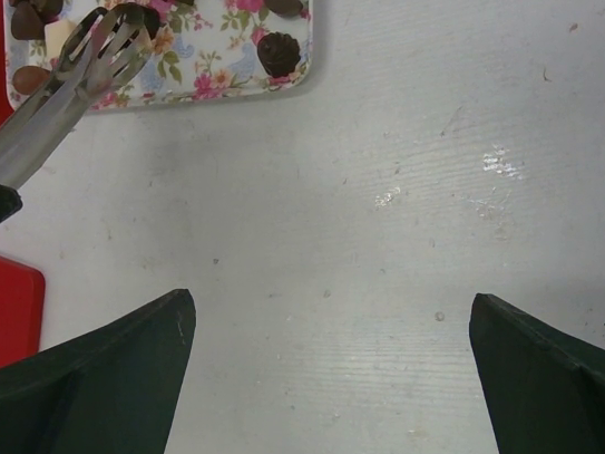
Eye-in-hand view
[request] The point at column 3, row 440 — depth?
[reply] 2.6 inches
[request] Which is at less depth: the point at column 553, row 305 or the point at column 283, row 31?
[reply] the point at column 553, row 305
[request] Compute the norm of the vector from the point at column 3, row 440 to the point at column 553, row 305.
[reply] 10.8 inches
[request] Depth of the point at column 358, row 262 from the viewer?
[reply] 12.7 inches
